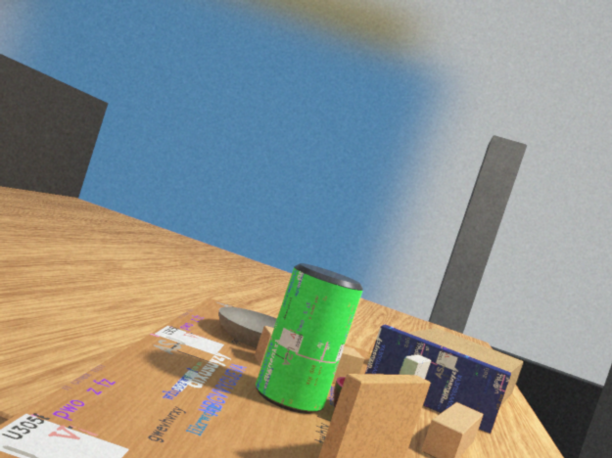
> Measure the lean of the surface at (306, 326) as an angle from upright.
roughly 0 deg
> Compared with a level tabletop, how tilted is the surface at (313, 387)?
roughly 90 deg
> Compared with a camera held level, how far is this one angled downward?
roughly 2 deg
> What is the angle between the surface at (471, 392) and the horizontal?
roughly 90 deg
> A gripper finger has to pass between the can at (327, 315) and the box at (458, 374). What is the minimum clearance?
roughly 142 millimeters
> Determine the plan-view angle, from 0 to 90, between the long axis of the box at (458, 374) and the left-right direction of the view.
roughly 21 deg
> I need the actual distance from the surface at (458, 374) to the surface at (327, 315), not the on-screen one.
roughly 232 millimeters
